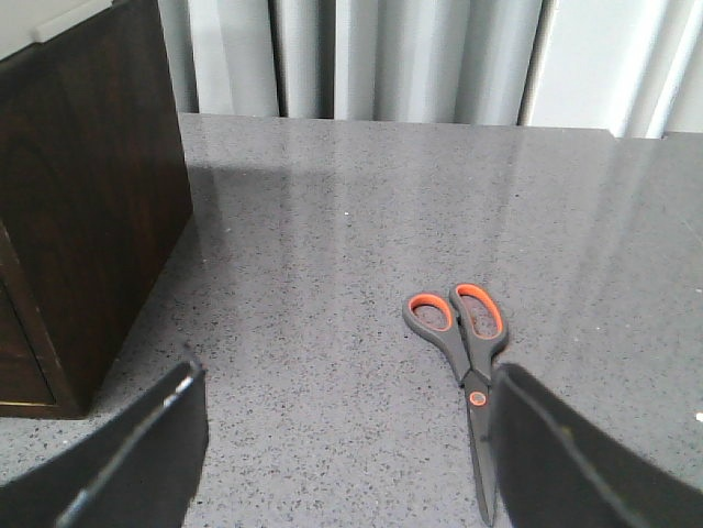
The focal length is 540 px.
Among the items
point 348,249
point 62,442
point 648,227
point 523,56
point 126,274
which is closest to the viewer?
point 62,442

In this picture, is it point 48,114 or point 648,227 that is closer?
point 48,114

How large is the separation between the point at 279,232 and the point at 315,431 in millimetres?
225

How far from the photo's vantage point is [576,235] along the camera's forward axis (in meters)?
0.524

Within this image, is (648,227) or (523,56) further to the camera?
(523,56)

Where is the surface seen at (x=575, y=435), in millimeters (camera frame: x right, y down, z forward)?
(31, 26, 77)

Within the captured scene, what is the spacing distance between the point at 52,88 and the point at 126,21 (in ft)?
0.360

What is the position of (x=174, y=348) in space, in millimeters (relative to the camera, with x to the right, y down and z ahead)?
(-132, 69, 392)

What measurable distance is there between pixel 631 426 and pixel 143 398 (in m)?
0.347

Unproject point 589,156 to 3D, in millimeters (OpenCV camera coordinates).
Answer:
(286, -117, 662)

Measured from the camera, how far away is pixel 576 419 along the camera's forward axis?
0.264 ft

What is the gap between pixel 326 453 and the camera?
1.072ft

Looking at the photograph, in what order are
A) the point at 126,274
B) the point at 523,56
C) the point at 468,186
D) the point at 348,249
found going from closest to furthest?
the point at 126,274 → the point at 348,249 → the point at 468,186 → the point at 523,56

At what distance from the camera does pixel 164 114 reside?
44.4 cm

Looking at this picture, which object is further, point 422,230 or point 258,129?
point 258,129

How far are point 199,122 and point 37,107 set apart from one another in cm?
45.4

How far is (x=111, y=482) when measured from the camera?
0.070 metres

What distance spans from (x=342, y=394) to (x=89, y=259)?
0.183 m

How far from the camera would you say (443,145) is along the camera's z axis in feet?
2.231

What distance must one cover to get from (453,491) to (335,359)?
121 mm

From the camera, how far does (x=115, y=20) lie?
0.355 meters

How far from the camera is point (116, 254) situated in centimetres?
37.3

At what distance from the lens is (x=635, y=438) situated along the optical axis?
34.0 cm
